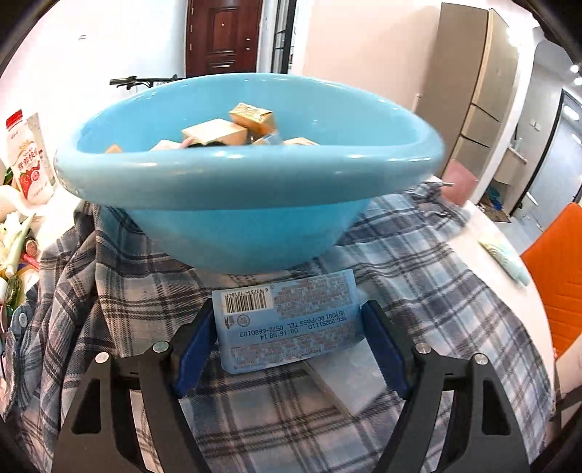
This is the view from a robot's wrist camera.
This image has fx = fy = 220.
Comparing the surface at [254, 369] with the surface at [460, 321], the object at greater depth is the surface at [460, 321].
In the real scene, the surface at [335, 398] and the surface at [417, 348] are separated by 0.064m, point to point.
Seen from the camera, the surface at [187, 63] lies at a depth of 2.414m.
Between the surface at [472, 185] and the surface at [387, 186], the one more in the foreground is the surface at [387, 186].
Along the camera's viewing axis, the surface at [335, 398] is 0.103m out.
The surface at [417, 348] is at a depth of 0.067m.
The straight-line distance between the surface at [187, 63] and the surface at [472, 185] is 4.003m.
